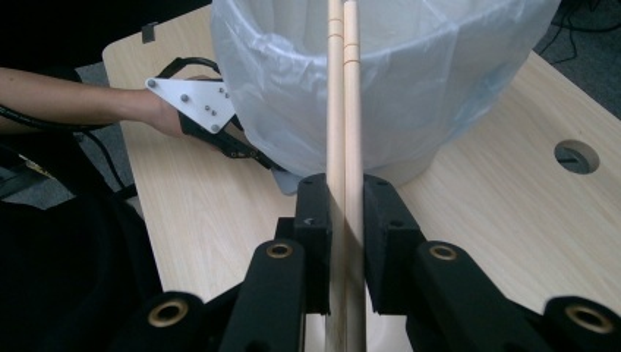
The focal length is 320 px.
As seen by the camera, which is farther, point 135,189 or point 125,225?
point 135,189

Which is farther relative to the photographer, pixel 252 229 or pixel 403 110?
pixel 252 229

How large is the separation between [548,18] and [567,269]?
270 millimetres

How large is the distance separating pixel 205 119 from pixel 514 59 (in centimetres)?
25.3

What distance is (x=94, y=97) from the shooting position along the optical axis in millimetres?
363

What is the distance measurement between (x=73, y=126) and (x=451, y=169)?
47.2 centimetres

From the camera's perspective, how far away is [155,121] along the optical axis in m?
0.365

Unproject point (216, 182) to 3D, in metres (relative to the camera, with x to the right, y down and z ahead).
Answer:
(-0.124, 0.009, 0.419)

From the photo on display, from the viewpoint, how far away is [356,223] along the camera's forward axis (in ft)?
0.313

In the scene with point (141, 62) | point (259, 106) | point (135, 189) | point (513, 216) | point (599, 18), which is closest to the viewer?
point (259, 106)

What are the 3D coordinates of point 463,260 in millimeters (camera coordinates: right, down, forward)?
(32, 17, 65)

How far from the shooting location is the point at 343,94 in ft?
0.411

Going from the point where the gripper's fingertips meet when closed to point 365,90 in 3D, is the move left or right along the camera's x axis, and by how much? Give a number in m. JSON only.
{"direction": "right", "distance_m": 0.022}

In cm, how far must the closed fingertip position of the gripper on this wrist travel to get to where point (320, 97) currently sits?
8.4

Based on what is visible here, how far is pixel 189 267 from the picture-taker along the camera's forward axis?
14.62 inches

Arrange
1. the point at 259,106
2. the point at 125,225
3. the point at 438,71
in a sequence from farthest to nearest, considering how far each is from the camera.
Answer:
the point at 125,225 > the point at 259,106 > the point at 438,71

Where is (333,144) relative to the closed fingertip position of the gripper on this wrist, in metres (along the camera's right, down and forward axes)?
(-0.001, -0.018, 0.000)

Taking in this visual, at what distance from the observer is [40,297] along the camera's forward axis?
358 mm

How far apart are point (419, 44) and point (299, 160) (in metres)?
0.131

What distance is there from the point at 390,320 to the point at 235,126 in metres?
0.270

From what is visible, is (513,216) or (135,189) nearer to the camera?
(513,216)

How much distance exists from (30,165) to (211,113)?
1235 millimetres

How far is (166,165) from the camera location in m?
0.439

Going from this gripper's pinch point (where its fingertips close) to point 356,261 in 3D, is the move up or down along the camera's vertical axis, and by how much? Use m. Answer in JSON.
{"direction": "down", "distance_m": 0.018}

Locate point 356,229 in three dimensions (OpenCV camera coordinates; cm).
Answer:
(1.4, 1.6, 9.5)

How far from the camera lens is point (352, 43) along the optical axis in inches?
5.37

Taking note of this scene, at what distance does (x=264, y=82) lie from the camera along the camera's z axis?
191mm
